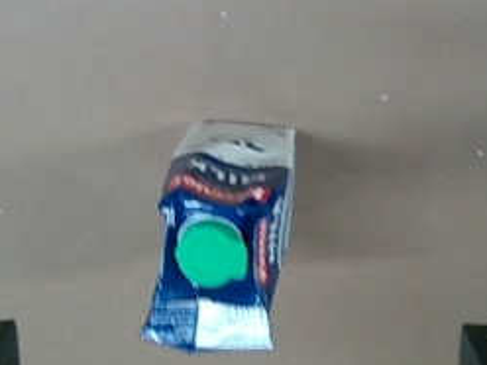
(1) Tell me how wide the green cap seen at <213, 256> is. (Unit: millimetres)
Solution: 35 millimetres.
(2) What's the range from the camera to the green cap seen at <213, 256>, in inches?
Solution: 14.6 inches.
